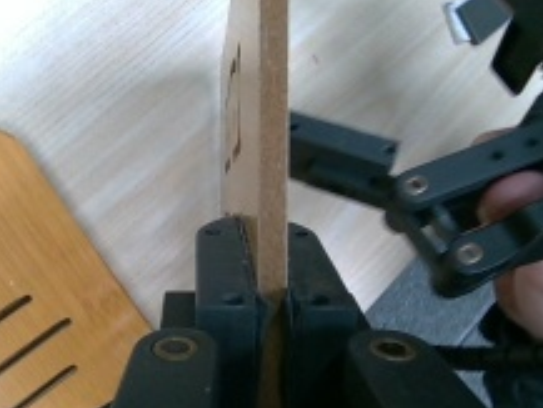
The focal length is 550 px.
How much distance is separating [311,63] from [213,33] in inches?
1.79

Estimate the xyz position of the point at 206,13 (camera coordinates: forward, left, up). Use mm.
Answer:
(225, 27, 78)

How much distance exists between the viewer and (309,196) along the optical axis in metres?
0.239

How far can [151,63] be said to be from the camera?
0.214 metres

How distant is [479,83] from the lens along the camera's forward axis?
28.5cm

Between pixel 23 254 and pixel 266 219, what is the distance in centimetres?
13.1

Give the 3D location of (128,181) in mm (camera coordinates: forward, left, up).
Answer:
(207, 56, 9)

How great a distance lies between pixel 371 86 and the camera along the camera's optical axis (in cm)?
25.8

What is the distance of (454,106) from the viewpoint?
27.8 centimetres

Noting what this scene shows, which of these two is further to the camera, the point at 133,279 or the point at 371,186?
the point at 133,279

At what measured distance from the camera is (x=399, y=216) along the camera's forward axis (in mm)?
153

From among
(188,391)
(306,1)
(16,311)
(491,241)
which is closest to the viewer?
(188,391)

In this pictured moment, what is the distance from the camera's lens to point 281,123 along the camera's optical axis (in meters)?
0.082

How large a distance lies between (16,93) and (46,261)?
63 millimetres

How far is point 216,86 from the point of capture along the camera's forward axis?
225mm

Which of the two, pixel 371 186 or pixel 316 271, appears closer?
pixel 316 271

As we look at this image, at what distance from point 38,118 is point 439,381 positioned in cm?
17.4
